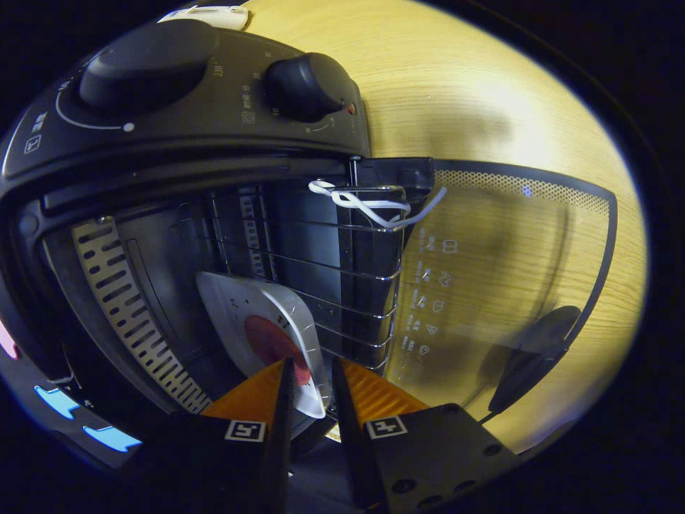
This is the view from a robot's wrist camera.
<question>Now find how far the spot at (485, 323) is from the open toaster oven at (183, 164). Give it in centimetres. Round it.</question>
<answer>20 centimeters</answer>
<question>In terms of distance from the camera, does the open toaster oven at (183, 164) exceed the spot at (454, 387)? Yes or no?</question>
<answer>no</answer>
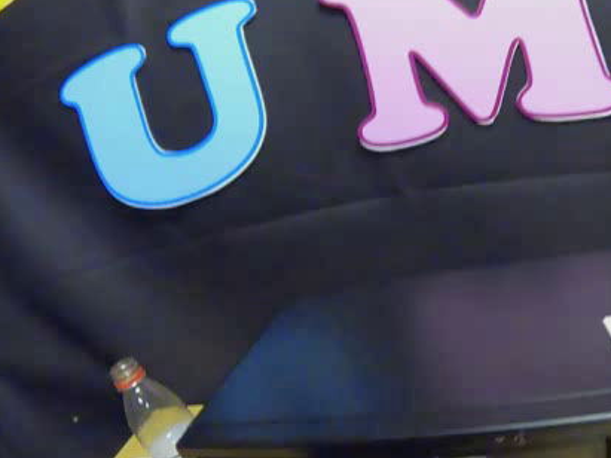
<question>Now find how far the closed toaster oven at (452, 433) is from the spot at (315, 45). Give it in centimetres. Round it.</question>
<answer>63 centimeters</answer>
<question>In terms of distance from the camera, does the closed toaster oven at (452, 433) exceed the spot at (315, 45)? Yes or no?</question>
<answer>no</answer>
